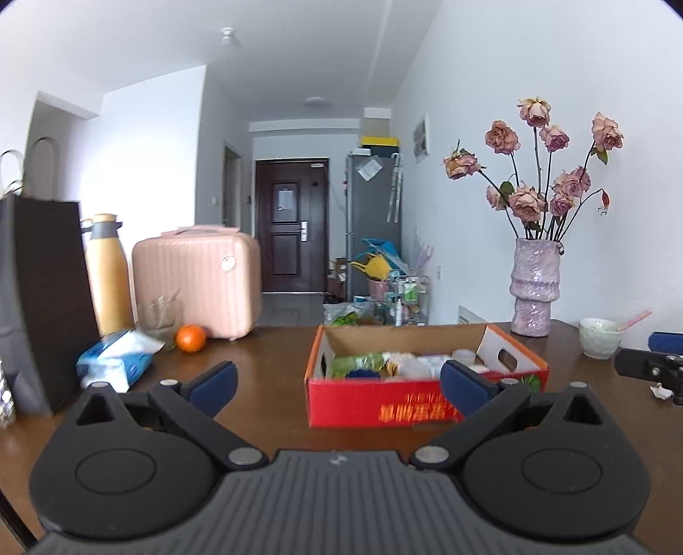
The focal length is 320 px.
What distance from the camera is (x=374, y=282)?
9.719ft

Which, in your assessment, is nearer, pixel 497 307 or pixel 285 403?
pixel 285 403

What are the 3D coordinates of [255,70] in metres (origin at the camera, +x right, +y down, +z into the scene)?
(-0.877, -2.213, 2.678)

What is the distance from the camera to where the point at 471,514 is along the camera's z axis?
4.0 cm

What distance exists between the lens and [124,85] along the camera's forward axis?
237.8cm

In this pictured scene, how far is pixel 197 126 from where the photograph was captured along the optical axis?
2526 mm

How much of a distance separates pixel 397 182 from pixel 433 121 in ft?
3.714

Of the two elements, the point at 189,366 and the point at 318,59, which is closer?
the point at 189,366

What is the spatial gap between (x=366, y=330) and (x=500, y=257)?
0.962m

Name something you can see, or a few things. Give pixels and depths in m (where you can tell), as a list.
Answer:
- glass (160, 316)
- pink spoon (636, 318)
- blue tissue pack (115, 361): 0.401 m
- white bowl (600, 337): 0.486 m
- black paper bag (39, 299)
- pink suitcase (197, 282): 0.646 m

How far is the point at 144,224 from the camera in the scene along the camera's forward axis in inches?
103.89

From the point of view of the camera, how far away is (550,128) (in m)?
0.478

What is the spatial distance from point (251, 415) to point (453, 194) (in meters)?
1.772

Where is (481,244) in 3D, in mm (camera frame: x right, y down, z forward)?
(693, -196, 1445)

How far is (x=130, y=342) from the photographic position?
0.420 metres

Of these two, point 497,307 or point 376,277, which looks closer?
point 497,307

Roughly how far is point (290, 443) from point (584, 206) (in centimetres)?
92.8

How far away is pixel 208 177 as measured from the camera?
294.9cm
